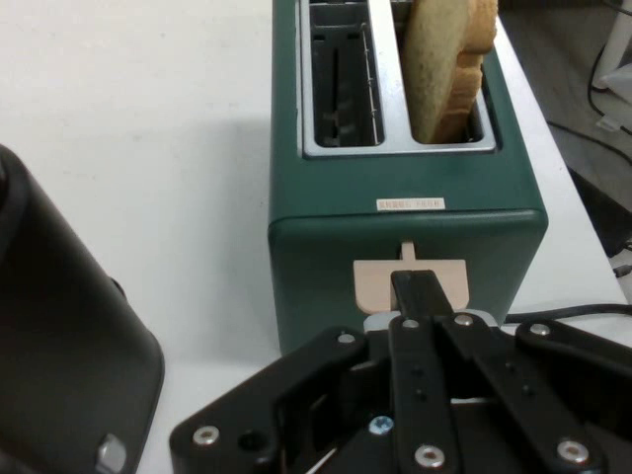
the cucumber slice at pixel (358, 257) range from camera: no cucumber slice visible
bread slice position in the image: (448, 68)
